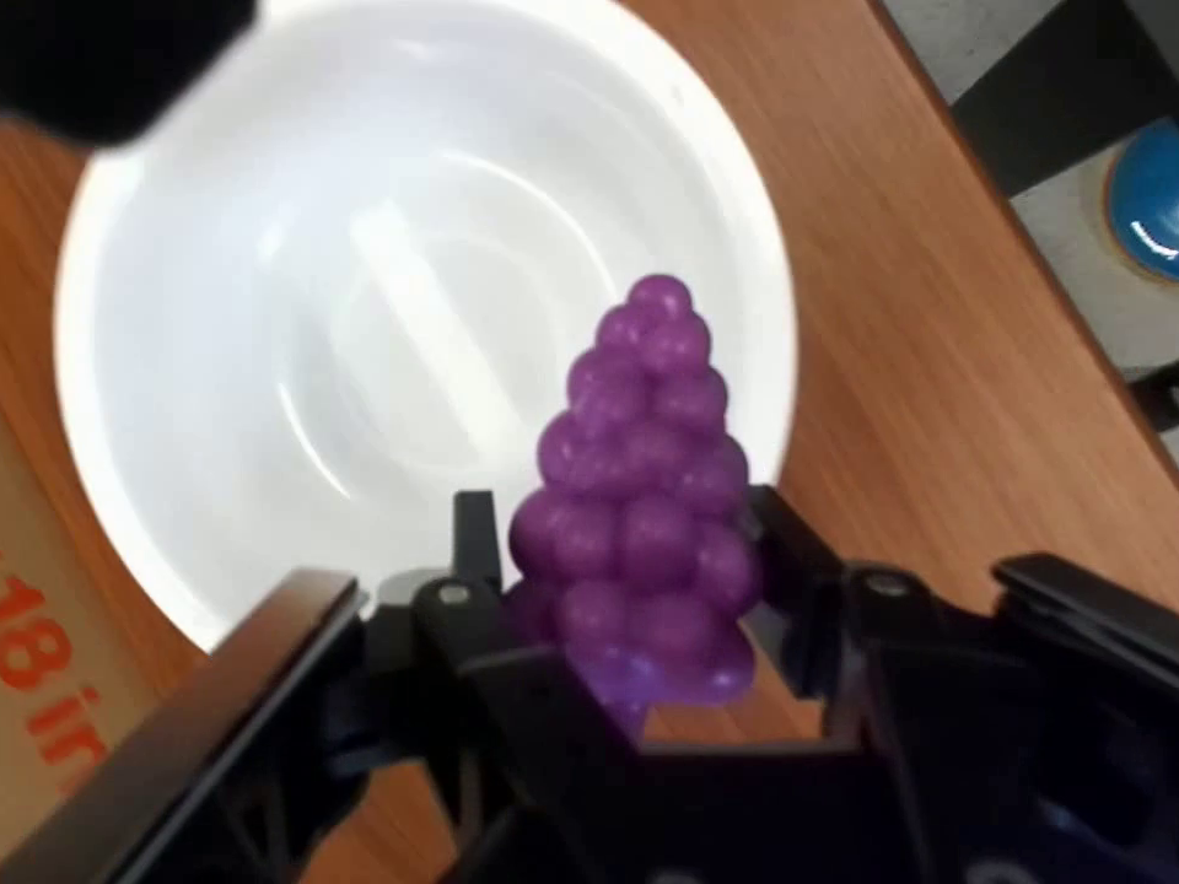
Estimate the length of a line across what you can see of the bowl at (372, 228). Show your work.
Actual size ≈ 21.8 cm
Opposite edges: (58, 379), (756, 170)
Apparent size = √((756 - 58)² + (379 - 170)²) = 729 px
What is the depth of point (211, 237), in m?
0.31
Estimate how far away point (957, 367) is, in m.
0.29
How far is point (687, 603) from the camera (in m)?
0.16
